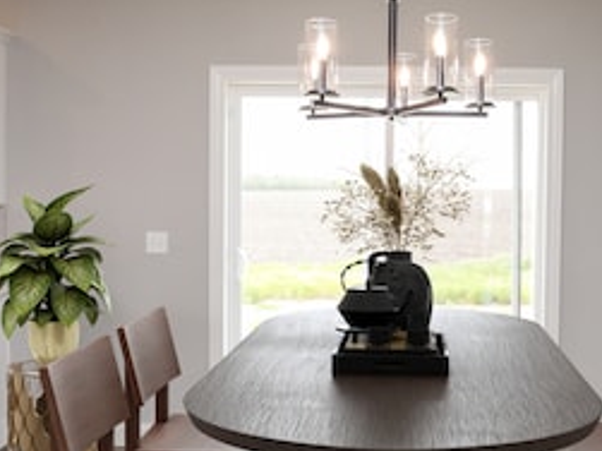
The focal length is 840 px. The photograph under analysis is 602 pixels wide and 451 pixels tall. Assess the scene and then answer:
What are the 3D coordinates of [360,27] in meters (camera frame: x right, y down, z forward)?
(0.31, -1.00, 4.26)

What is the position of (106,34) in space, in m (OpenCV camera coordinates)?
(-0.98, -0.98, 4.43)

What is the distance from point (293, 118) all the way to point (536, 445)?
3062mm

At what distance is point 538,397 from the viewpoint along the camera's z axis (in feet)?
6.59

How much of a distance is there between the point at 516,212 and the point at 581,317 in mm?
637

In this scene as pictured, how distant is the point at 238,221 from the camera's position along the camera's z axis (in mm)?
4542

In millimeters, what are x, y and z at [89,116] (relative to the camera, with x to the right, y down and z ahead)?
(-1074, -563, 4454)

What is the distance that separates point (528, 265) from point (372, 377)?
234 cm

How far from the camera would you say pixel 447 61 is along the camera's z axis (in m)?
2.42

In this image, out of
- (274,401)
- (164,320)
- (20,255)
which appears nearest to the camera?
(274,401)

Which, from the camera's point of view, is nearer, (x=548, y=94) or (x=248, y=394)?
(x=248, y=394)

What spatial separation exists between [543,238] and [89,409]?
2.70 meters

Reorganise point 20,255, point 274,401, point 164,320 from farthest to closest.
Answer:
point 20,255, point 164,320, point 274,401

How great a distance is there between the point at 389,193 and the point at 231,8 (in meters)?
2.14

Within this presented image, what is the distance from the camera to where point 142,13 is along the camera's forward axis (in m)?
4.40

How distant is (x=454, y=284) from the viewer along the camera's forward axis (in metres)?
4.47

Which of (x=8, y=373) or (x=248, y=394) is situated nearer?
(x=248, y=394)

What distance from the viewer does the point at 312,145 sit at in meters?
4.51

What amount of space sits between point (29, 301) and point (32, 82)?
122 centimetres

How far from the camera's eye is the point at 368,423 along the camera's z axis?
1786 mm

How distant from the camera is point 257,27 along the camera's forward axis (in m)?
4.33

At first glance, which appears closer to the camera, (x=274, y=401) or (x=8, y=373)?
(x=274, y=401)

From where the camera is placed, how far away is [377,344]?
2.43 meters
